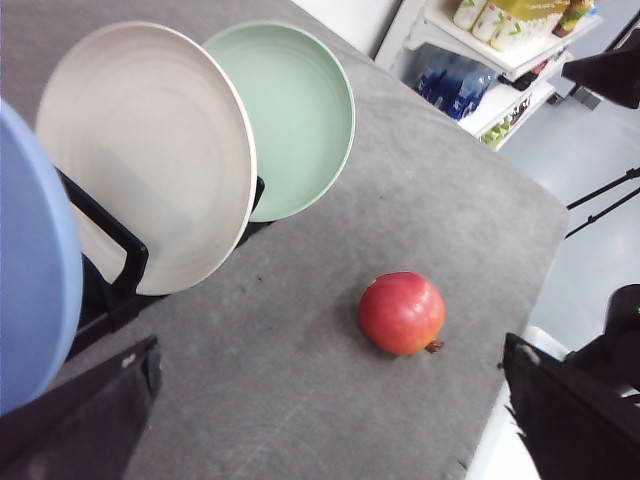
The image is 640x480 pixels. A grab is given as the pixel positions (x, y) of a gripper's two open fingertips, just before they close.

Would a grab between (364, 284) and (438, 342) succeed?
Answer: Yes

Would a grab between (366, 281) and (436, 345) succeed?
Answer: Yes

